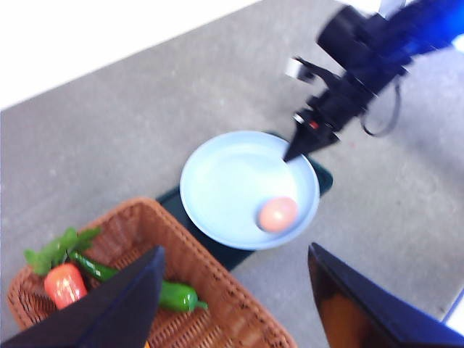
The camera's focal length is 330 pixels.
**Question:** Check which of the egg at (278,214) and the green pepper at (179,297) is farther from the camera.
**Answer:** The egg, it's more distant.

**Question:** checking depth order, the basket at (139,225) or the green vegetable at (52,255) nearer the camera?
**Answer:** the green vegetable

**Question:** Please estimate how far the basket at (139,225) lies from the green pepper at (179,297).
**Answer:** About 4.9 in, straight-line.

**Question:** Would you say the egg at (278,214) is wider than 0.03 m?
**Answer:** yes

